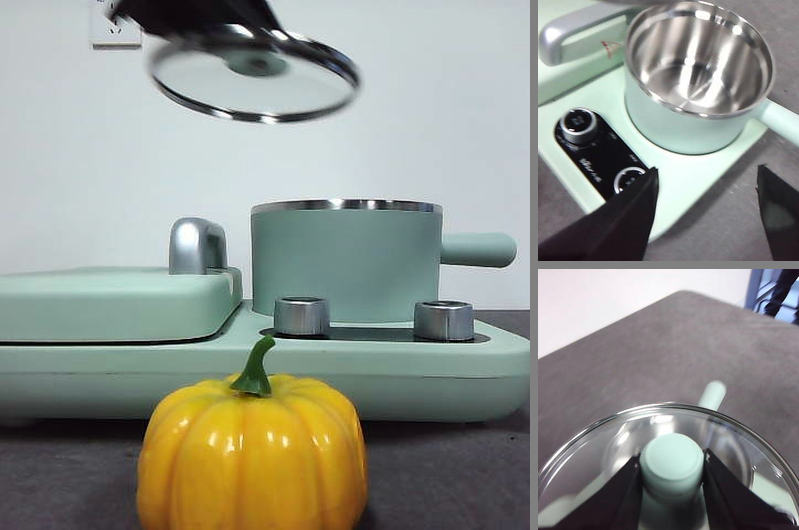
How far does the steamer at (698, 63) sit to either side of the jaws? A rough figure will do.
Left by 1 cm.
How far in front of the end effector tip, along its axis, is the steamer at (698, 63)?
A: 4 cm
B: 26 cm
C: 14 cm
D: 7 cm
B
